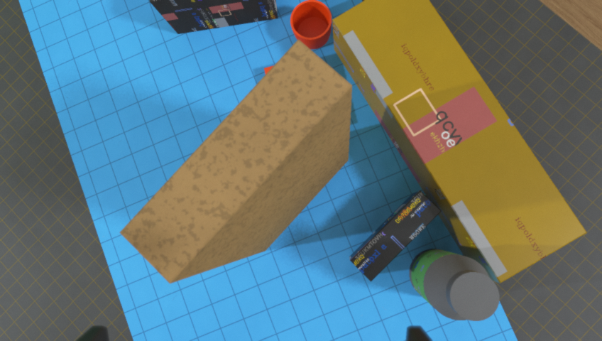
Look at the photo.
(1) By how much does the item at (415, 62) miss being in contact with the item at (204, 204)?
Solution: about 4 centimetres
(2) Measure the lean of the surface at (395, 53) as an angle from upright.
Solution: about 90 degrees
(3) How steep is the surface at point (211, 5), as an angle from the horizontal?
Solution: about 90 degrees
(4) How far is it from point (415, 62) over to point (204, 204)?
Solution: about 24 centimetres
